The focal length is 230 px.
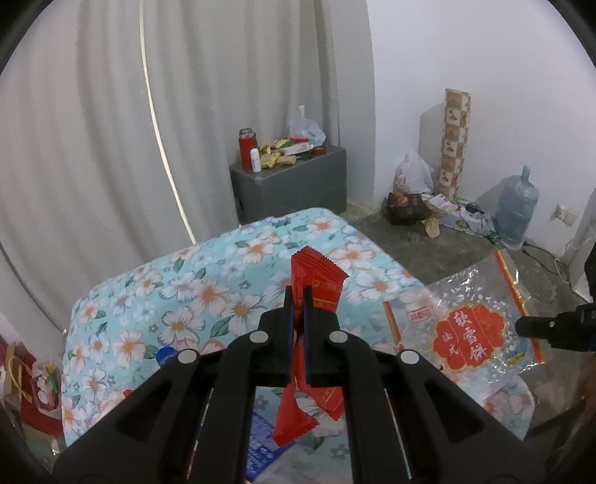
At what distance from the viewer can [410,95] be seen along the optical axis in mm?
1098

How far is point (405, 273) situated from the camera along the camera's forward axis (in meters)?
0.320

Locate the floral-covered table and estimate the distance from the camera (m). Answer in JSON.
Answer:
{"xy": [157, 298], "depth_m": 0.304}

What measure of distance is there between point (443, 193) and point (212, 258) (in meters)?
1.402

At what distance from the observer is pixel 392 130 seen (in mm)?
1142

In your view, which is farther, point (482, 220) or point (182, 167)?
point (482, 220)

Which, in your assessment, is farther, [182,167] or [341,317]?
[182,167]

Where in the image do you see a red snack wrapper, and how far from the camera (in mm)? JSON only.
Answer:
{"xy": [317, 277], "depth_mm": 127}

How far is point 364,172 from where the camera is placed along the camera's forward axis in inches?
49.67

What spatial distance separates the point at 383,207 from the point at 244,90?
41.40 inches

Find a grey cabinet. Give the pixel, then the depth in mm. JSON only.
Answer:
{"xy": [291, 186], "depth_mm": 989}

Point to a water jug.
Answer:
(516, 209)

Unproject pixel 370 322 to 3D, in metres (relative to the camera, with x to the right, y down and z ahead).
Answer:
(0.086, 0.104, 0.257)

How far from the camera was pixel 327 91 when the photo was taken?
3.859 ft

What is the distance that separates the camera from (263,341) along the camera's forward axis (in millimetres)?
74

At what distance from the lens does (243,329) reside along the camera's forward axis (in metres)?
0.260

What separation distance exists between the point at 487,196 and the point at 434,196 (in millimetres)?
422

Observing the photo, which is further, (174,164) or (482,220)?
(482,220)

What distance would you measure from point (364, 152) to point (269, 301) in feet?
3.721

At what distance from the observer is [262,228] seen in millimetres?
432

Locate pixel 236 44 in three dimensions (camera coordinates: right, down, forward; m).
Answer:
(-0.307, -0.939, 0.790)
